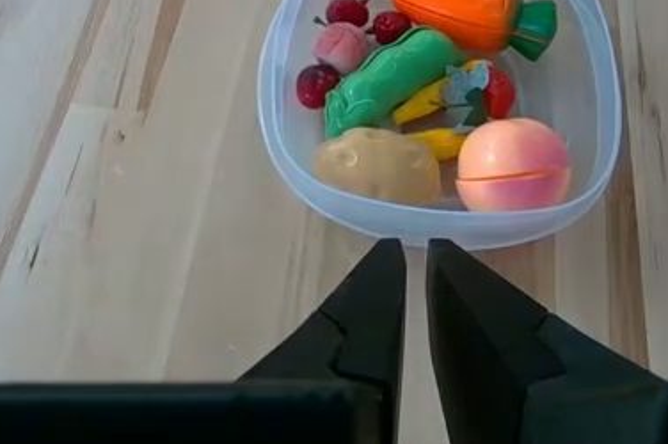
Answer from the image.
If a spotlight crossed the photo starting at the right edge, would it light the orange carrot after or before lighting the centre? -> before
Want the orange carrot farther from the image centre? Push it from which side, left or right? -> left
